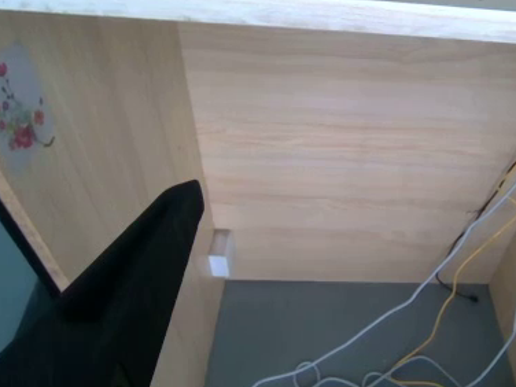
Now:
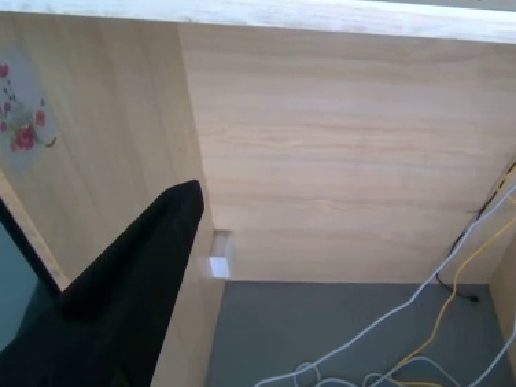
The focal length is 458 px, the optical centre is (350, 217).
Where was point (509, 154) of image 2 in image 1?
[510, 154]
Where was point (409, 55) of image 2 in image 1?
[410, 54]
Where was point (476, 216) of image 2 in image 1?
[476, 215]
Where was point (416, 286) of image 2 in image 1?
[416, 285]
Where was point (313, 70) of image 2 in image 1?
[313, 69]
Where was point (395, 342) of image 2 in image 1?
[395, 341]
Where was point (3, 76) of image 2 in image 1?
[1, 74]
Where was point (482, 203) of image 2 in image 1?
[482, 203]
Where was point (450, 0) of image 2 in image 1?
[451, 0]
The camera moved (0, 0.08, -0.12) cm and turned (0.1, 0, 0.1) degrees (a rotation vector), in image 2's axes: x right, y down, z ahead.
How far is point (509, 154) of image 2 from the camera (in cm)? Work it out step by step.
Match in image 1: (510, 154)
Lens distortion: small
With the camera's turn undone = (510, 154) rotated by (-0.1, 0, -0.1) degrees = (510, 155)
Parallax in x = 510 - 509 = 1 px, too small to triangulate
Estimated depth ≈ 93.5 cm
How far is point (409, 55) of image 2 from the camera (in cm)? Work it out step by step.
Match in image 1: (410, 54)
Lens distortion: small
With the camera's turn undone = (410, 54) rotated by (-0.1, 0, -0.1) degrees = (410, 55)
Parallax in x = 410 - 409 = 1 px, too small to triangulate
Estimated depth ≈ 76.0 cm
